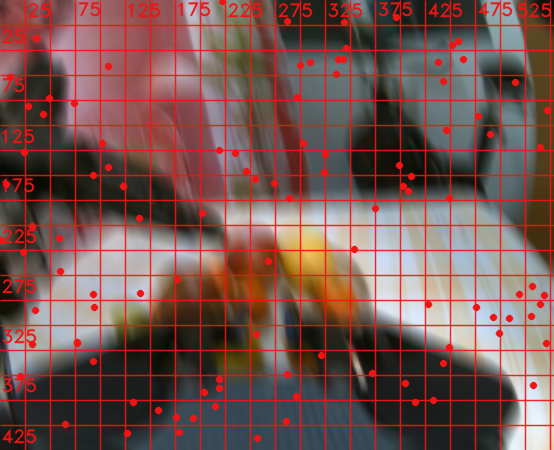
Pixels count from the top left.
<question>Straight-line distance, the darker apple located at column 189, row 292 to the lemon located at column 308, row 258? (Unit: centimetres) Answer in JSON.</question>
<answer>{"value_cm": 11}</answer>
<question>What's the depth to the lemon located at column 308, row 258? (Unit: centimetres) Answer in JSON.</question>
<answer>{"value_cm": 24}</answer>
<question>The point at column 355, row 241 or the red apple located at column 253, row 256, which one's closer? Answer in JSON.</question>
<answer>{"value": "red apple located at column 253, row 256"}</answer>
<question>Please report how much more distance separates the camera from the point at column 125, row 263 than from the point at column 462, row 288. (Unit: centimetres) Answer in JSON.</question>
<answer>{"value_cm": 21}</answer>
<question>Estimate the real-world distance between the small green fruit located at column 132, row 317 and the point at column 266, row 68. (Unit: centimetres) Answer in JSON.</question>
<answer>{"value_cm": 96}</answer>
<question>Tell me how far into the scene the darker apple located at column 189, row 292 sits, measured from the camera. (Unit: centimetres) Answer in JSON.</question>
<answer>{"value_cm": 21}</answer>
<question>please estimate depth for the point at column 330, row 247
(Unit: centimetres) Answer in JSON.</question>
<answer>{"value_cm": 25}</answer>
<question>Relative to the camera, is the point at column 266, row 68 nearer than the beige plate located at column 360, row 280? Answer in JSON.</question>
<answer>{"value": false}</answer>
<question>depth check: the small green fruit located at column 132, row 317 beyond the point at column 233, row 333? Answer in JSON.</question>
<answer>{"value": true}</answer>
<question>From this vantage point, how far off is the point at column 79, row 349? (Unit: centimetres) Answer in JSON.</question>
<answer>{"value_cm": 24}</answer>
